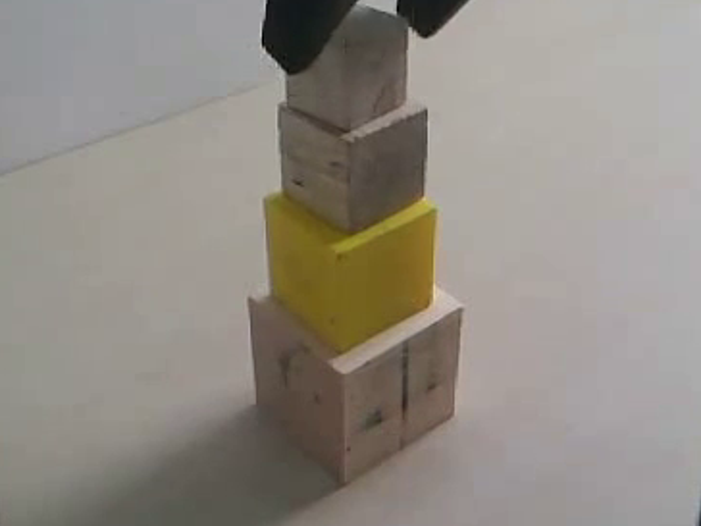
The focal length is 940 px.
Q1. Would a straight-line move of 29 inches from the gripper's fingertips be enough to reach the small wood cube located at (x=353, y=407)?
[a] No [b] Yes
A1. b

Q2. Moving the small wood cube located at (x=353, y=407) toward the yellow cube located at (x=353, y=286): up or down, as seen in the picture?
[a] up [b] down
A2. a

